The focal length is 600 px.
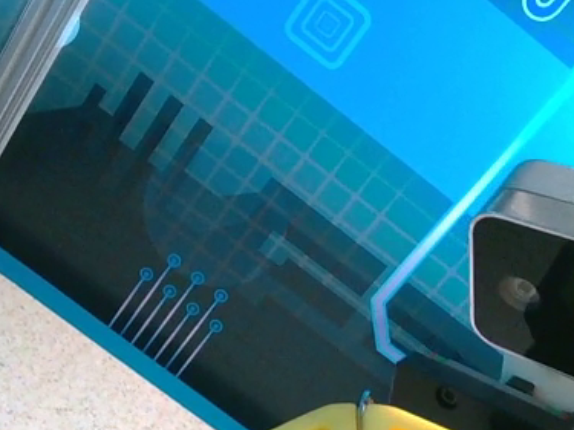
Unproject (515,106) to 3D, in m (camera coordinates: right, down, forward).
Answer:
(0.247, -0.118, 0.622)

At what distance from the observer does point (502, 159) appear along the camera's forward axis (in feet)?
2.10

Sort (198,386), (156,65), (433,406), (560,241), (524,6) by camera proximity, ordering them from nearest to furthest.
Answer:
1. (560,241)
2. (433,406)
3. (524,6)
4. (156,65)
5. (198,386)

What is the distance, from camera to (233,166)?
2.346ft

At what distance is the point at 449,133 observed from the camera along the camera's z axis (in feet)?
2.12

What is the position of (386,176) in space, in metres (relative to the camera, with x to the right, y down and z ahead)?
(0.115, -0.044, 0.677)

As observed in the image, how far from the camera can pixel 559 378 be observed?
0.14 m

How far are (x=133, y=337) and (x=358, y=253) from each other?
12.82 inches

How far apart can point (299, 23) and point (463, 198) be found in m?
0.27

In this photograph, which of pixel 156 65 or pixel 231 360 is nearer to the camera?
pixel 156 65

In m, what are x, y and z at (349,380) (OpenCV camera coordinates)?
(0.081, 0.212, 0.758)

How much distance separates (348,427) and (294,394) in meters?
0.73

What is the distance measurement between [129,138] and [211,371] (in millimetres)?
317

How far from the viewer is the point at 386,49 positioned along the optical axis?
63.8 cm

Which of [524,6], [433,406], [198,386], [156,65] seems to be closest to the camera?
[433,406]

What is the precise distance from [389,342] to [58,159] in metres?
0.47

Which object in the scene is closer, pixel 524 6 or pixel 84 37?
pixel 524 6

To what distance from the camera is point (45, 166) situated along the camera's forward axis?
0.77 meters

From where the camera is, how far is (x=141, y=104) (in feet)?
2.36

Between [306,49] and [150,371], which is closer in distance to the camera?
[306,49]

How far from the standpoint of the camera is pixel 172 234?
2.488ft

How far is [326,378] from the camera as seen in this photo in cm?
76.5

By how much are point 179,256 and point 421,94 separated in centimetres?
35.7
